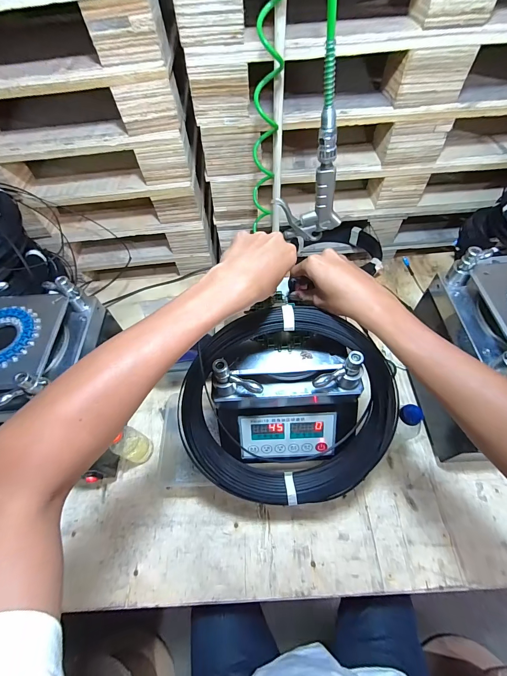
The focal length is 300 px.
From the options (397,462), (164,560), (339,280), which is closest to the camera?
(339,280)

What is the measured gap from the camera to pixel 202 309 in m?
0.284

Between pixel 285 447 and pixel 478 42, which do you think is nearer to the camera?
pixel 285 447

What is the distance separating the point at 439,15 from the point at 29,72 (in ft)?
2.613

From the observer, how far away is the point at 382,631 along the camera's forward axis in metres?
0.533

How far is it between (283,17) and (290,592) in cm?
95.0

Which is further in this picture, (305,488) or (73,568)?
(73,568)

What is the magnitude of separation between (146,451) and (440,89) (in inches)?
38.26

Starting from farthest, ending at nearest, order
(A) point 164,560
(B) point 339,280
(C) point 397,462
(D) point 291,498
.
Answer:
(C) point 397,462
(A) point 164,560
(D) point 291,498
(B) point 339,280

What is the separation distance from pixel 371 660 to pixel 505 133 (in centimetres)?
123.1

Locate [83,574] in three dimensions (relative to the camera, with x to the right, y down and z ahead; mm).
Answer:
(-297, 410, 523)

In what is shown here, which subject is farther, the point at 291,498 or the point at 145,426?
the point at 145,426

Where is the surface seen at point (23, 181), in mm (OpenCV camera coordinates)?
(-615, -419, 804)

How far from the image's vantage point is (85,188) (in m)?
0.811

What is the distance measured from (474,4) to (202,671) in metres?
1.242

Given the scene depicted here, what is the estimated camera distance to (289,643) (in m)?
0.581

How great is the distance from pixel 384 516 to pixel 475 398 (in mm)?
362

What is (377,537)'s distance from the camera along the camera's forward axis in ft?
1.725

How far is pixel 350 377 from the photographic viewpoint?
0.404m

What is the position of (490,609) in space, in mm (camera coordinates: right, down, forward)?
(805, 923, 1022)

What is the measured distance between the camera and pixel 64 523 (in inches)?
22.21

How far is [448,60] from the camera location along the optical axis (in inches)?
23.52

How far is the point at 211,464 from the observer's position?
0.443 meters
